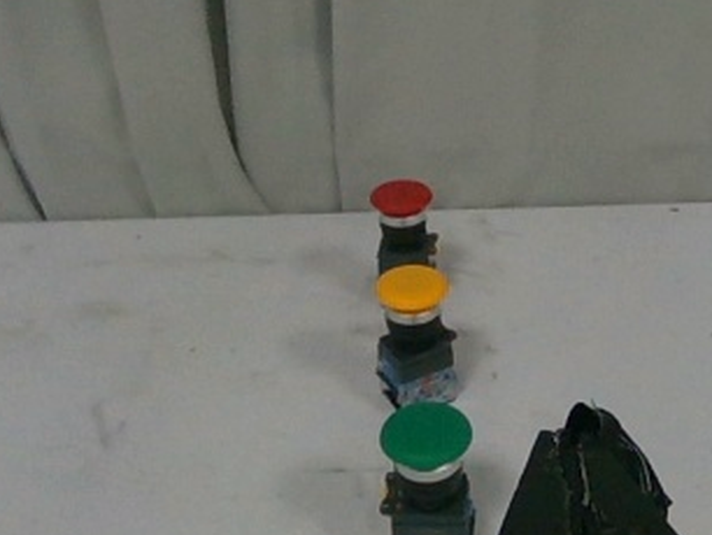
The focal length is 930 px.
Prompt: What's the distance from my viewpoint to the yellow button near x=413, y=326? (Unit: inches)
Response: About 18.7 inches

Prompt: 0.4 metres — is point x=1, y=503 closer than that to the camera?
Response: No

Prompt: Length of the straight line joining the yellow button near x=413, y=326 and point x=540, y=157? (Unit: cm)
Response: About 23.4 centimetres

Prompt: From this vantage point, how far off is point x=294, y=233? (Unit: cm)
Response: About 68.2 centimetres

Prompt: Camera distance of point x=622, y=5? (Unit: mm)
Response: About 572 millimetres

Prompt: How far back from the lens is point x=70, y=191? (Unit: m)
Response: About 0.707 metres

